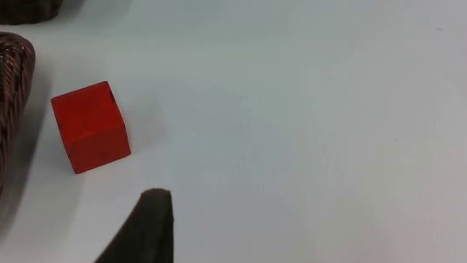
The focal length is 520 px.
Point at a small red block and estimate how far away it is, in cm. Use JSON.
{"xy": [88, 115], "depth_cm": 41.6}
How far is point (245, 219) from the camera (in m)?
0.406
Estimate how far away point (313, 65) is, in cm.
50.5
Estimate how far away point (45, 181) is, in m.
0.435
